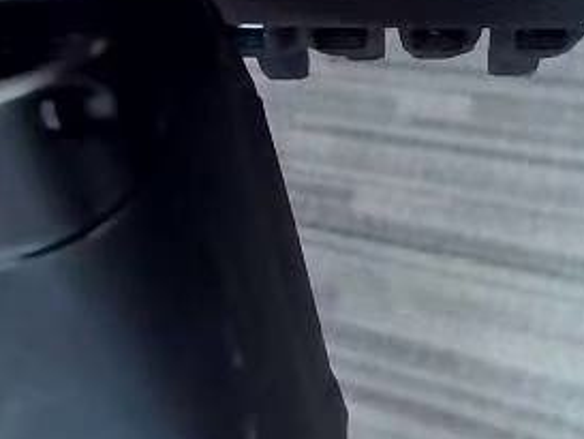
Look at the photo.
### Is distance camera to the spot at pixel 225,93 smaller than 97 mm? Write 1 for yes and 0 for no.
1

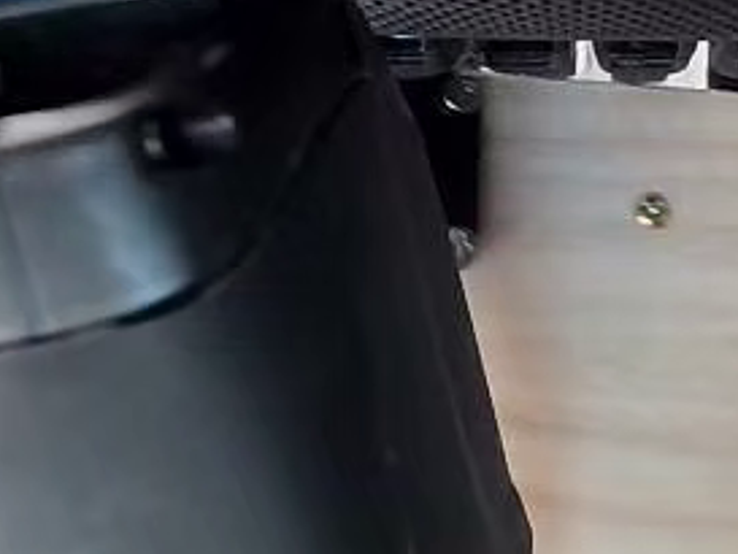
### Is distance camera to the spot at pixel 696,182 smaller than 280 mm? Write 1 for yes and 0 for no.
1

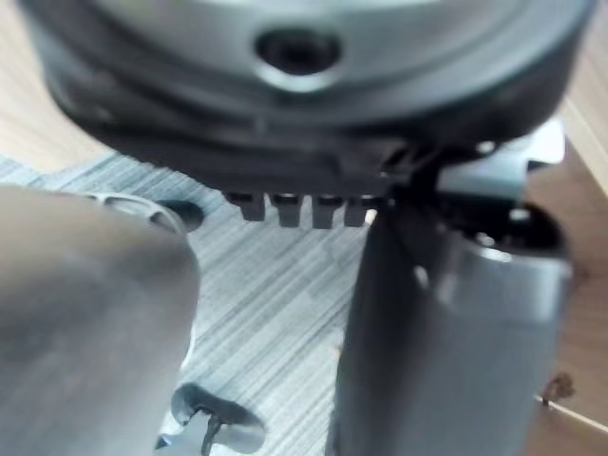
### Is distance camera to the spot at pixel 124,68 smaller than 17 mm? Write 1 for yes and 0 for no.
0

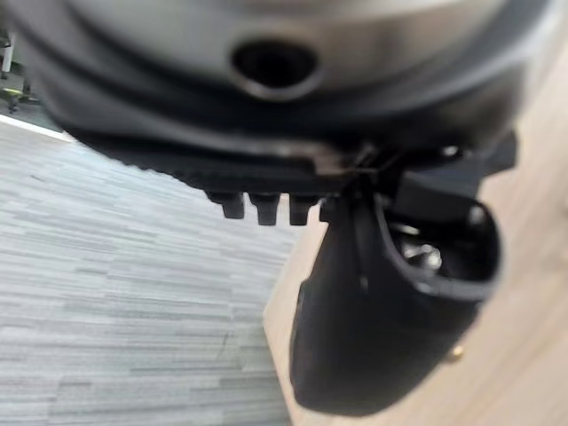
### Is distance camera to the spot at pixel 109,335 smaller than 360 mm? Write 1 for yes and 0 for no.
0

